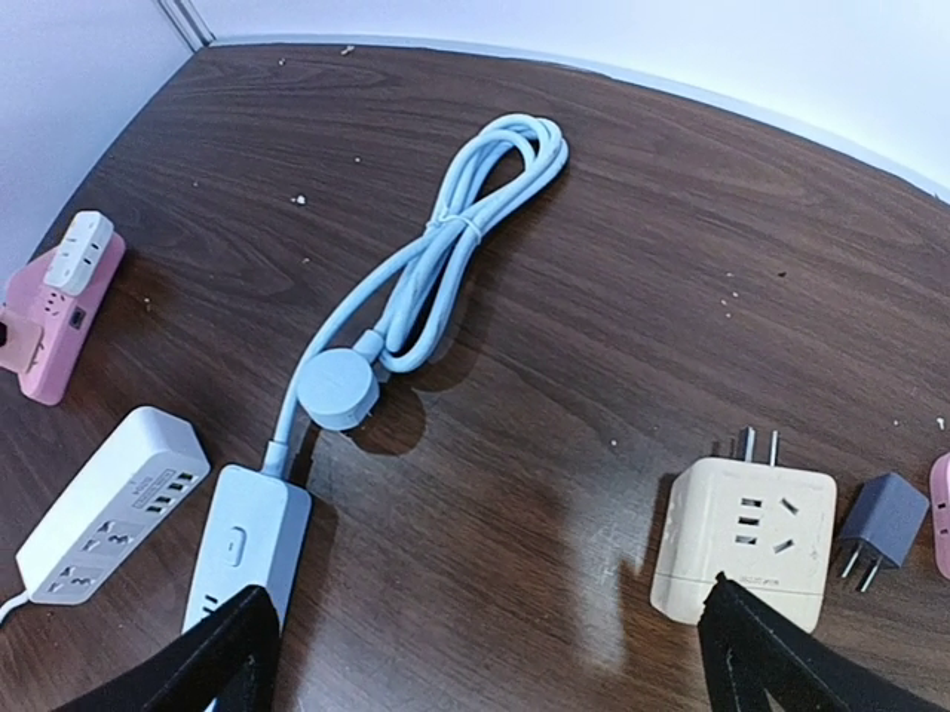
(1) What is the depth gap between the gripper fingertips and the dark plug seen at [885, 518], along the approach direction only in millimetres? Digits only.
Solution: 52
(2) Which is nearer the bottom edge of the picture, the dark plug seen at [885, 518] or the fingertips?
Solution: the fingertips
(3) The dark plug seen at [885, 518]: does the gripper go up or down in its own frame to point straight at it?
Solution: down
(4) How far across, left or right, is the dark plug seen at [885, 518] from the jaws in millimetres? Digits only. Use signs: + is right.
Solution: 166
